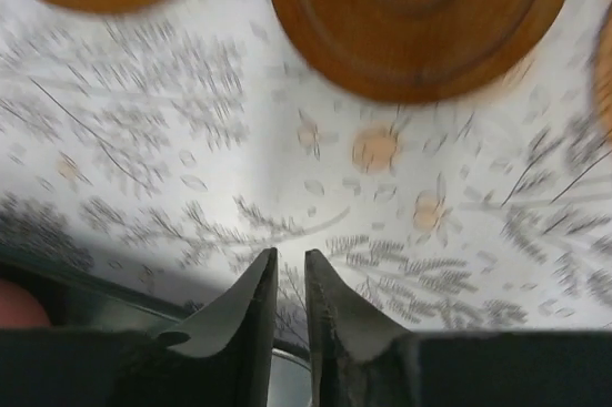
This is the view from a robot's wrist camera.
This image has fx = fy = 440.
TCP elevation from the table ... 5.1 cm
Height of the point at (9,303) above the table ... 1.8 cm
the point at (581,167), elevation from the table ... 0.0 cm
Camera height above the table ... 18.7 cm
